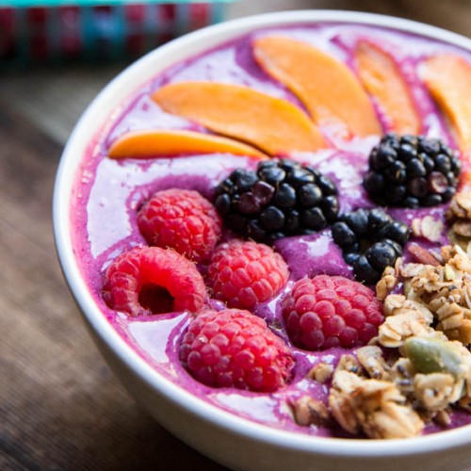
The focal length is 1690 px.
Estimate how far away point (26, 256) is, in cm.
44.4
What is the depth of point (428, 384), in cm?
34.9
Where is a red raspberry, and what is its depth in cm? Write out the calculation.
Position in the image: (235, 351)
Opposite edges: (183, 336), (291, 367)
Size in pixels = √((291 − 183)² + (367 − 336)²) = 112 px
True size ≈ 2.4 cm
Depth = focal length × true size / size in pixels = 1690 × 2.4 / 112 = 36.2 cm
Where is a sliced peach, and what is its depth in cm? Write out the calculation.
Position in the image: (243, 115)
Opposite edges: (158, 89), (326, 141)
Size in pixels = √((326 − 158)² + (141 − 89)²) = 176 px
True size ≈ 4.4 cm
Depth = focal length × true size / size in pixels = 1690 × 4.4 / 176 = 42.3 cm
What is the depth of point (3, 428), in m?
0.401
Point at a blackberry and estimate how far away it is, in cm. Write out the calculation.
Position in the image: (277, 201)
Opposite edges: (214, 203), (336, 199)
Size in pixels = √((336 − 214)² + (203 − 199)²) = 122 px
True size ≈ 2.8 cm
Depth = focal length × true size / size in pixels = 1690 × 2.8 / 122 = 38.8 cm
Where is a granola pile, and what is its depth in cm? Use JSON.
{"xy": [462, 324], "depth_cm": 36.3}
